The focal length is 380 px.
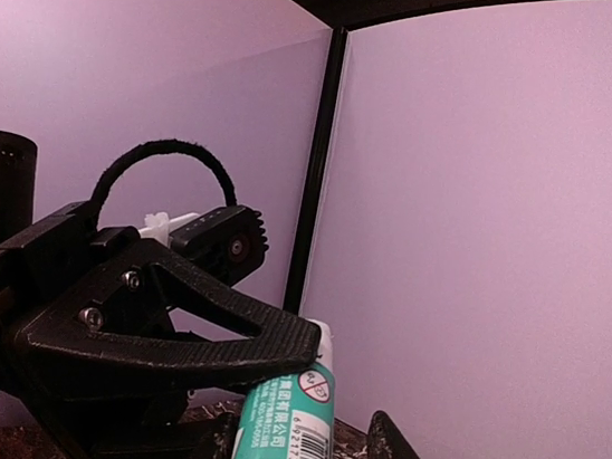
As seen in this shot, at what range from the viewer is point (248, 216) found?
198 mm

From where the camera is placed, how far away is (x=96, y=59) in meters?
0.527

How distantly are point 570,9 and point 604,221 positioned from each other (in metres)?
0.424

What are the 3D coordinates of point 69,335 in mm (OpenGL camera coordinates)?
(-62, -28, -84)

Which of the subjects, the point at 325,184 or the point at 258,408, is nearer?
the point at 258,408

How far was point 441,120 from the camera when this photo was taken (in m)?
0.730

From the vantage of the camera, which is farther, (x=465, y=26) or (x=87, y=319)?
(x=465, y=26)

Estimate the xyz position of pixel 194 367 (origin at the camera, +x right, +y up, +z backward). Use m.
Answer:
(-0.027, -0.033, -0.085)

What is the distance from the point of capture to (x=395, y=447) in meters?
0.073

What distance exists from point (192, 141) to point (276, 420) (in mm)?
685

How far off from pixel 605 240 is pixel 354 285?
20.45 inches

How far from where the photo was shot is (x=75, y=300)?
0.096 m

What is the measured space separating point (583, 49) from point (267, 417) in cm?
78.9

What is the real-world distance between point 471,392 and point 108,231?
2.213ft

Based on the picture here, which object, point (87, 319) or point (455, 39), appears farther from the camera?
point (455, 39)

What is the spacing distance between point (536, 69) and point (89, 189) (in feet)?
2.720

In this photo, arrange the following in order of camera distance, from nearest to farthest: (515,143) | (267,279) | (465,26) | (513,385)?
(513,385) → (515,143) → (465,26) → (267,279)

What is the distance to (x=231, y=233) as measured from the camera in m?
0.191

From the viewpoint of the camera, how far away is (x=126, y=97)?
0.581 m

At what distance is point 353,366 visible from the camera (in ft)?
2.591

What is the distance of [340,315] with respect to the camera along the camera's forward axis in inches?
33.06

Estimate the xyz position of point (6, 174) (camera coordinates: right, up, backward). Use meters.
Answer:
(-0.142, 0.027, -0.142)

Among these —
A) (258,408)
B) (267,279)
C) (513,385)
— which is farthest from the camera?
(267,279)
